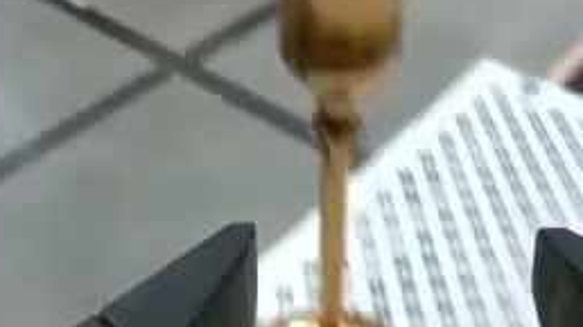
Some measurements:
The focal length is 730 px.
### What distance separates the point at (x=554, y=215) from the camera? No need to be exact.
0.3 m

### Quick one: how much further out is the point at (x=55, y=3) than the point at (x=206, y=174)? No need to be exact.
0.8 m

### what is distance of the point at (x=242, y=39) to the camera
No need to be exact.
2.4 m

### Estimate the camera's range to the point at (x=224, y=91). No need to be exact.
2.2 m

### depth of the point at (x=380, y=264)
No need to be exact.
0.3 m

